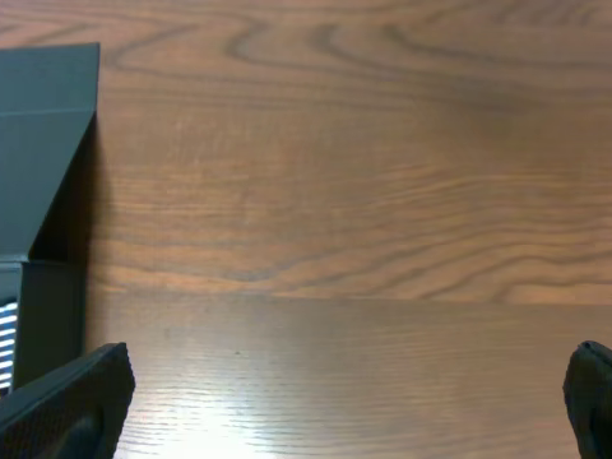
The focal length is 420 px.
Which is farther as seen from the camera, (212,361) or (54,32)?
(54,32)

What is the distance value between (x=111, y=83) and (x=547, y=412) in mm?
540

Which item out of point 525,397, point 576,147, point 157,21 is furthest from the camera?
point 157,21

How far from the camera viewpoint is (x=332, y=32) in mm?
434

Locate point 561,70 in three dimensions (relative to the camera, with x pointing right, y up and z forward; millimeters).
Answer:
(261, 162, 405)

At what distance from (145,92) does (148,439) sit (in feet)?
1.133

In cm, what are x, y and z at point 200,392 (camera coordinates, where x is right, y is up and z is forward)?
(-9.8, -15.3, 39.3)

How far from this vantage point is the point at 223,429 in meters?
0.386

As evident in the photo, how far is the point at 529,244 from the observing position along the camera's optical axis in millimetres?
385

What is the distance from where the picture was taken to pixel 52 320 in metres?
0.378

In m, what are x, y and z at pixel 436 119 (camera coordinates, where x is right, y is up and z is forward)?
(0.132, 0.112, 0.411)

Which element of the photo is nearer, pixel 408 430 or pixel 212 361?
pixel 408 430

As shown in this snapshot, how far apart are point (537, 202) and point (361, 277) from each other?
0.186m

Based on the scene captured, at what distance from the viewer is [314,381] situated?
0.385m

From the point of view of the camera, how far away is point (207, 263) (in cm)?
41.1

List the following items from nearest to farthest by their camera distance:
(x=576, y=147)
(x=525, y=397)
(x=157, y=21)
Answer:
1. (x=525, y=397)
2. (x=576, y=147)
3. (x=157, y=21)

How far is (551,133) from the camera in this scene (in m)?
0.398

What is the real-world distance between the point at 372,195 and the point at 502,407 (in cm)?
22.9

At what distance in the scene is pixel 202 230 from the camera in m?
0.417

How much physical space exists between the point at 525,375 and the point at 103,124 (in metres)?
0.486

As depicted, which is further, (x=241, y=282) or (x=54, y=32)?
(x=54, y=32)

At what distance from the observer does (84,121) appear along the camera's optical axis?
1.437 ft

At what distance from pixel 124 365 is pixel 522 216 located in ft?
1.277
